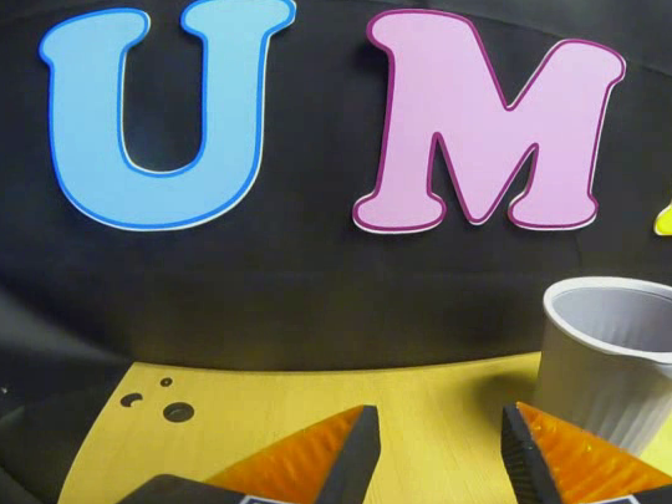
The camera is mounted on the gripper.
Q1. distance camera point <169, 314>
Use metres. No need to be exact. Digits only.
A1. 0.57

Q2. If you measured from the camera, how much farther would point <316, 387> be than point <483, 483>, in metres? No need to be exact. Digits only.
A2. 0.22

Q3. So which is further, point <191, 80> or point <651, 238>?
A3. point <651, 238>

Q4. Depth to point <191, 111>, please. Use metres. No need to be exact. Digits only.
A4. 0.43

Q5. How far does point <238, 32> lie from the point of view of this shot, in metres? No need to be exact. Digits only.
A5. 0.39

Q6. What distance separates point <651, 238> from point <316, 387>, in metres? No need to be exact. Digits only.
A6. 0.64

Q7. Using depth, how far is point <238, 32> from point <483, 483>, in metres? No need to be exact. Digits only.
A7. 0.68

Q8. Roughly how far is point <191, 80> from point <169, 314> in the actual scene, in metres? No need to be exact. Digits only.
A8. 0.37

